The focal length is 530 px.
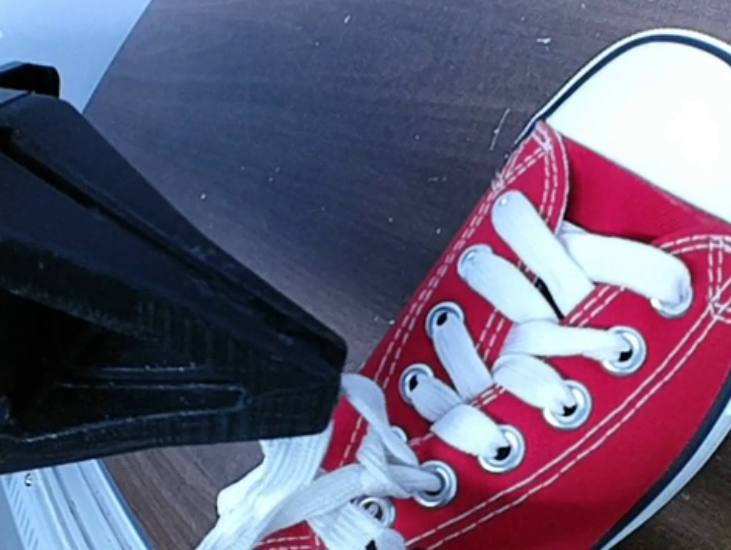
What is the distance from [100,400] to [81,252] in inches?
1.39

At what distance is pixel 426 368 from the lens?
4.78 inches

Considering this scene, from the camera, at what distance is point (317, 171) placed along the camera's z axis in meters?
0.236

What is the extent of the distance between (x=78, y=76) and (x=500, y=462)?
60.0 cm

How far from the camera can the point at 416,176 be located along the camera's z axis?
0.661ft

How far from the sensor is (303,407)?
0.085 m

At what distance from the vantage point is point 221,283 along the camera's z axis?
84 mm

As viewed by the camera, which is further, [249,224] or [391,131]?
[249,224]

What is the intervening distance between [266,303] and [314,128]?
0.178 m

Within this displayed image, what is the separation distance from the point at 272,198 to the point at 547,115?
5.88 inches

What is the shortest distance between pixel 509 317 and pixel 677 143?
0.057 meters

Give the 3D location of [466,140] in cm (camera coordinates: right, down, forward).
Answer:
(3.8, -5.1, 19.3)

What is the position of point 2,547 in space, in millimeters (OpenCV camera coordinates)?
(-313, 229, 333)

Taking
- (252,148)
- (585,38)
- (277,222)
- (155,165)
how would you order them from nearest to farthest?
(585,38), (277,222), (252,148), (155,165)

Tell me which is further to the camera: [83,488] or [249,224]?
[83,488]

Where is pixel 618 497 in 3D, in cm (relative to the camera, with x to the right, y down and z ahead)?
(5.3, 4.6, 9.4)

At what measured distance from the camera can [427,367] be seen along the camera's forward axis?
12.2 centimetres

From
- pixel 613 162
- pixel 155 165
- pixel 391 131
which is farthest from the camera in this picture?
pixel 155 165

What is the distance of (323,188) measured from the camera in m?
0.230

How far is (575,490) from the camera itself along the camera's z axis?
3.72 inches

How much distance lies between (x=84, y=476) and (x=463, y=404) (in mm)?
275

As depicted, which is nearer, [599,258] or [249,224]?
[599,258]

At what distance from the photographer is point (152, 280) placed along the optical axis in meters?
0.073
